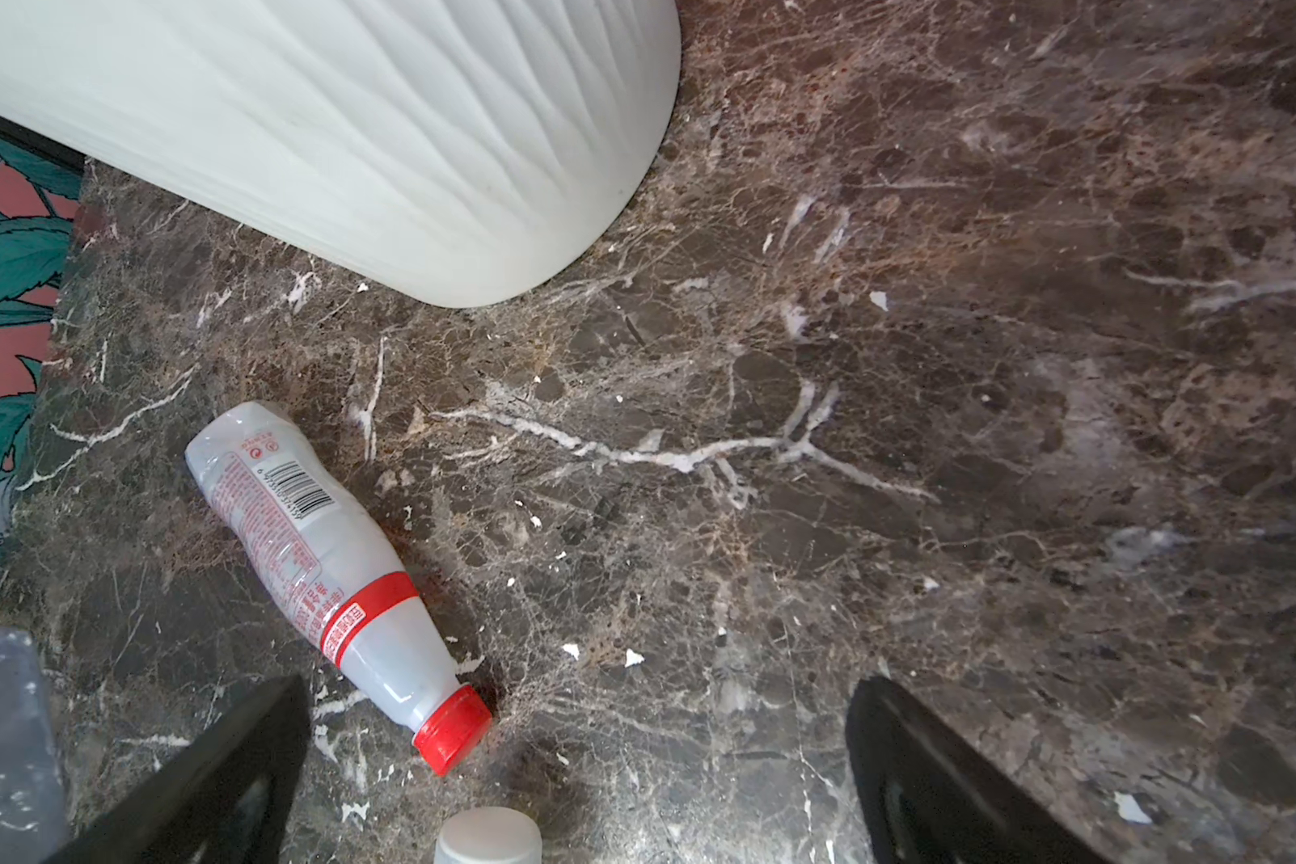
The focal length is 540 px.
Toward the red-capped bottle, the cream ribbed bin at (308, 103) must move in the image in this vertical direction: down.
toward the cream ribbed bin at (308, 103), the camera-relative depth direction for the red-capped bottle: closer
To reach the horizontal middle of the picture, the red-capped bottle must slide right.
